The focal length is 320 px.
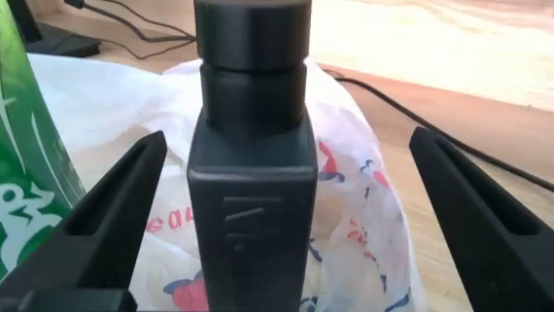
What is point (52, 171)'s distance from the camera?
0.395 ft

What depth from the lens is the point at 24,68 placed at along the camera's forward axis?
106 millimetres

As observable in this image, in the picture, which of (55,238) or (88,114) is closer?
(55,238)

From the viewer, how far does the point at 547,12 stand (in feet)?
0.979

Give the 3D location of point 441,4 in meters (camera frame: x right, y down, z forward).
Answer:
(0.174, -0.160, 0.336)

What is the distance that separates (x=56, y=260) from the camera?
0.065m

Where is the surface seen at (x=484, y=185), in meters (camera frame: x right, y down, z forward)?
(0.060, 0.008, 0.093)

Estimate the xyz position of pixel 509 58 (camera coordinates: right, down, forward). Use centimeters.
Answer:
(23.5, -9.8, 32.4)

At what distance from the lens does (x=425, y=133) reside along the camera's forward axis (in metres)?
0.118

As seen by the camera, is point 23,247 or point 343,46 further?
point 343,46

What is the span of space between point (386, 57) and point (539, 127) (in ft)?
0.553

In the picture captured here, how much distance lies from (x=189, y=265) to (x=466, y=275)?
0.129 m

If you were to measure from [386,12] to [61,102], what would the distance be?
337 millimetres

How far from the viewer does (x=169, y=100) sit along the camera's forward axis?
247mm

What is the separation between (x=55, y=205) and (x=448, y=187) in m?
0.143

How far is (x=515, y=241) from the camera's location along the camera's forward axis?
75 mm

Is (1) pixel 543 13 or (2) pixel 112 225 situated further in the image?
(1) pixel 543 13

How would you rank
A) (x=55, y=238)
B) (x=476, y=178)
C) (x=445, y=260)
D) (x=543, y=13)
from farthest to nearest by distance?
(x=543, y=13)
(x=445, y=260)
(x=476, y=178)
(x=55, y=238)

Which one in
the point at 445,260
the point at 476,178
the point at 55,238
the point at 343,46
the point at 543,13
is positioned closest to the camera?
the point at 55,238

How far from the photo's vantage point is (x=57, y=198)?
0.403ft

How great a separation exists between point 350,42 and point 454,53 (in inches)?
4.61

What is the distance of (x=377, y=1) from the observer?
36.3 cm

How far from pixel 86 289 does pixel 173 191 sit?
0.495 ft
